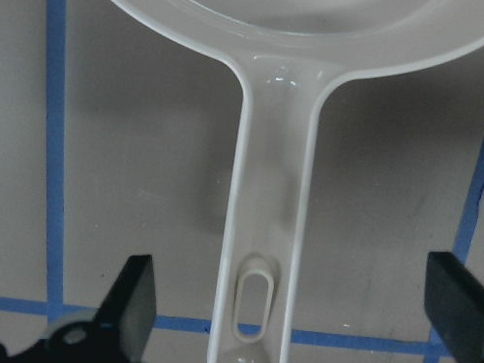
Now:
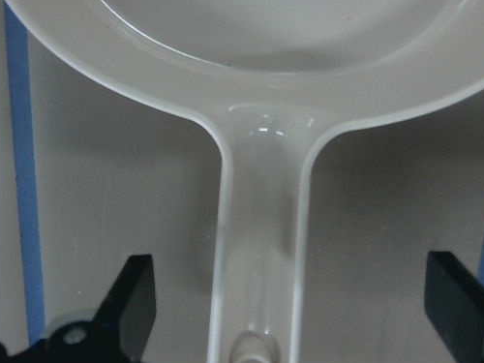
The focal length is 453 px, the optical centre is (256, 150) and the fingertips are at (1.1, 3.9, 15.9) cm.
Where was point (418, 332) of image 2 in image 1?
[401, 281]
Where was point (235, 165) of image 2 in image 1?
[254, 104]
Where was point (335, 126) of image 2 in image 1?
[342, 75]
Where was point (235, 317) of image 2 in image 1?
[246, 244]
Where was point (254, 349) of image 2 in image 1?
[259, 266]
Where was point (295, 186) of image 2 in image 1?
[304, 130]
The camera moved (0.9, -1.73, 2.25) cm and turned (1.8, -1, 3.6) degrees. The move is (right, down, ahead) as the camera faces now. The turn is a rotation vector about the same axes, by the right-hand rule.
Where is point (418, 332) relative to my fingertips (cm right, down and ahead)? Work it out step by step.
Same point in image 1: (401, 281)
Lens distortion: small
Without the rotation = (401, 281) rotated by (-1.8, 1, -3.6) degrees = (420, 288)
Disparity in y = 288 - 332 = -44 px
Pixels from centre = 288 - 150 = 138 px
Depth = (focal length * move down - pixels from centre * move ahead) / disparity = (453 * (-1.73) - 138 * 2.25) / (-44) = (-783.69 - 310.5) / (-44) = -1094.19 / (-44) = 24.9 cm
Right of the camera = (x - centre x) * depth / focal length = (418 - 256) * 24.9 / 453 = 8.9 cm
Down from the camera = (y - centre y) * depth / focal length = (332 - 150) * 24.9 / 453 = 10.0 cm
From the fingertips = (right, down, depth) - fingertips = (8.9, 10.0, 24.9) - (1.1, 3.9, 15.9) = (7.8, 6.1, 9.0) cm
Between the fingers? no
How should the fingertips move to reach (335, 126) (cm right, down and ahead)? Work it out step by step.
Same point in image 1: (342, 75)
Lens distortion: small
Without the rotation = (342, 75) rotated by (-1.8, 1, -3.6) degrees = (345, 84)
Disparity in y = 84 - 126 = -42 px
Pixels from centre = 84 - 150 = -66 px
Depth = (focal length * move down - pixels from centre * move ahead) / disparity = (453 * (-1.73) - (-66) * 2.25) / (-42) = (-783.69 - (-148.5)) / (-42) = -635.19 / (-42) = 15.1 cm
Right of the camera = (x - centre x) * depth / focal length = (335 - 256) * 15.1 / 453 = 2.6 cm
Down from the camera = (y - centre y) * depth / focal length = (126 - 150) * 15.1 / 453 = -0.8 cm
From the fingertips = (right, down, depth) - fingertips = (2.6, -0.8, 15.1) - (1.1, 3.9, 15.9) = (1.5, -4.7, -0.8) cm
Between the fingers? no
